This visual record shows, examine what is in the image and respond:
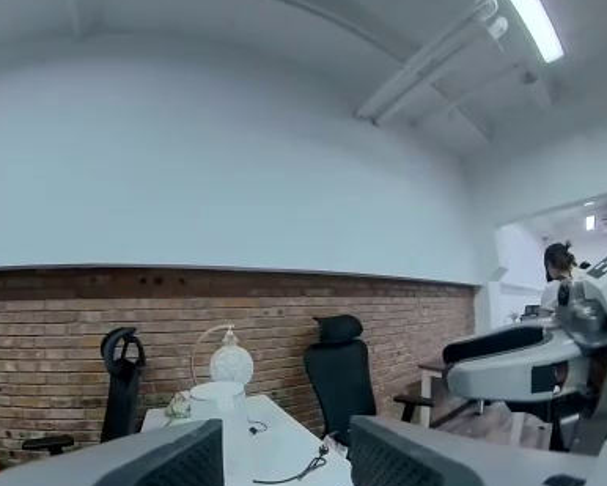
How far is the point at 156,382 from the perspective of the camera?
871mm

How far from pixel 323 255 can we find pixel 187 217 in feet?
2.454

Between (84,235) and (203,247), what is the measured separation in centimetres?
54.8

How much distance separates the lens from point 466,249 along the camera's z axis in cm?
234.1

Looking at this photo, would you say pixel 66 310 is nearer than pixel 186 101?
Yes

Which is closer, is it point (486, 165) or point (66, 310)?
point (66, 310)

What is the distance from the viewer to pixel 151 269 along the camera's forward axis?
103.7 cm

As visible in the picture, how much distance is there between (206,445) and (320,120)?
1924 mm

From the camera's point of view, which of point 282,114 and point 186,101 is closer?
point 186,101

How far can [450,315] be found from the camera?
213.0cm

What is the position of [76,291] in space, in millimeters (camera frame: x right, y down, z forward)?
(-1060, 164, 833)

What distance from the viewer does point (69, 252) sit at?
0.775 m

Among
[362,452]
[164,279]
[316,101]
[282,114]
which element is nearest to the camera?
[362,452]

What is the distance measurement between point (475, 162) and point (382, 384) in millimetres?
2976

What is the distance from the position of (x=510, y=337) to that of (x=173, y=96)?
1.692 metres

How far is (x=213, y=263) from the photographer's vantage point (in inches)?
41.95

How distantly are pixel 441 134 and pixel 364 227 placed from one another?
6.473 ft

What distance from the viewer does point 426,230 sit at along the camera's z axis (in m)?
2.000

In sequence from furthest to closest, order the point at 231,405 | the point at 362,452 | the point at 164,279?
the point at 164,279 > the point at 231,405 > the point at 362,452

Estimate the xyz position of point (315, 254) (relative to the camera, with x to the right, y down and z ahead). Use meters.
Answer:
(0.067, 0.061, 1.354)

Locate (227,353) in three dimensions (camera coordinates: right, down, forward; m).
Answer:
(-0.218, 0.306, 0.601)

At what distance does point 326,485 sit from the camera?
0.378m

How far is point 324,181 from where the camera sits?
5.095 ft
